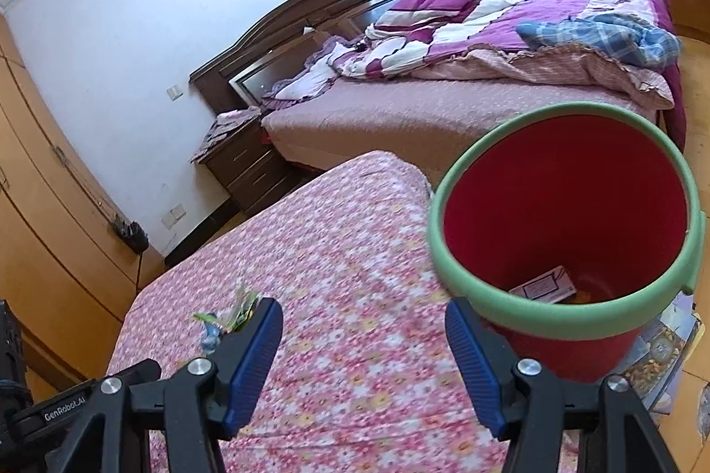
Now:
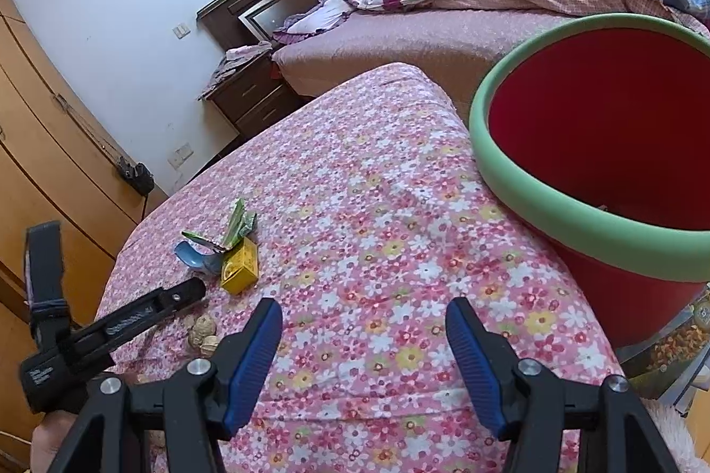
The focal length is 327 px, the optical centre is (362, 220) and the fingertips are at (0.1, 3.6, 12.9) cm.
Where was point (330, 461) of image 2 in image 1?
out of view
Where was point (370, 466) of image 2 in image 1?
out of view
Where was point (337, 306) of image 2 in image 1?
[329, 366]
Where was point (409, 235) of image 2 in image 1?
[380, 314]
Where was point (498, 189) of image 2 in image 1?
[446, 284]
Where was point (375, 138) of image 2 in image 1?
[356, 229]
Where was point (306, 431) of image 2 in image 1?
[309, 455]
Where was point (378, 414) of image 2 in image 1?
[360, 439]
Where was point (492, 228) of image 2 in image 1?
[439, 308]
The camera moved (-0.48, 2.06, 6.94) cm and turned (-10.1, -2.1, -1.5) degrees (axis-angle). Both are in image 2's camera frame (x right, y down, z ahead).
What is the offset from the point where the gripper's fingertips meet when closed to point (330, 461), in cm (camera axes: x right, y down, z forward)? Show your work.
Match in image 1: out of view, so can't triangulate
Depth by eye ~ 12.0 cm
Right of the camera ~ -1.5 cm
Down from the camera ~ 11.1 cm
Offset = (right, down, depth) - fingertips = (-1.5, 11.1, 12.0) - (0.1, 3.6, 12.9) = (-1.6, 7.5, -0.9) cm
Between the fingers? no
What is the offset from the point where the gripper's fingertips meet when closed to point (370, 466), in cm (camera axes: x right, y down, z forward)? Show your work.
Match in image 1: out of view, so can't triangulate
Depth by eye ~ 11.1 cm
Right of the camera ~ 0.4 cm
Down from the camera ~ 10.6 cm
Offset = (right, down, depth) - fingertips = (0.4, 10.6, 11.1) - (0.1, 3.6, 12.9) = (0.3, 7.0, -1.8) cm
Between the fingers? no
